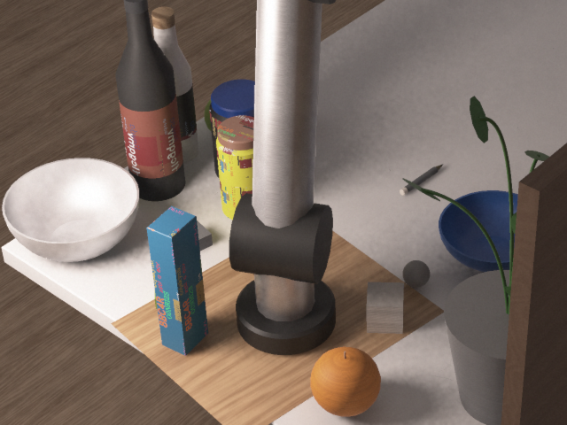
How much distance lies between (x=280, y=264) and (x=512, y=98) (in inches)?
24.66

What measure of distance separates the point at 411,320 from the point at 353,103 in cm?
47.2

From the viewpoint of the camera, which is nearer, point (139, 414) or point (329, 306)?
point (329, 306)

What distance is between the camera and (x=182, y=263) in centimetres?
169.6

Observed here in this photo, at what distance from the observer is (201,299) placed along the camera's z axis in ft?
5.783

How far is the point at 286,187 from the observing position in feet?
5.457

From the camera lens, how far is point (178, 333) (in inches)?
69.19

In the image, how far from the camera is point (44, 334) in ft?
10.450

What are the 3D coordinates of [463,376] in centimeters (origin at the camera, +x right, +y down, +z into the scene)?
(20.0, 18.3, 163.6)

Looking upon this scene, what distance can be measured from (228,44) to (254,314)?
2352 millimetres

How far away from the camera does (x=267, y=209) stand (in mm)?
1679

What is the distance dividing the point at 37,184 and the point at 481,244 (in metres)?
0.596

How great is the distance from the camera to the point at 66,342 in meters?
3.163

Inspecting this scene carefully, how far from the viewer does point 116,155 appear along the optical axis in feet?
12.066

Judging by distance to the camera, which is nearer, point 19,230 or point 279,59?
point 279,59

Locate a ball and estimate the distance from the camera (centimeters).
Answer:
[415, 274], 183.1 centimeters

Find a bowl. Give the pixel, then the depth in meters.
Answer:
(72, 208), 1.991 meters

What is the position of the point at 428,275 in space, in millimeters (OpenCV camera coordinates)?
(181, 79, 1839)

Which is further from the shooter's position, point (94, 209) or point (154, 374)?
point (154, 374)
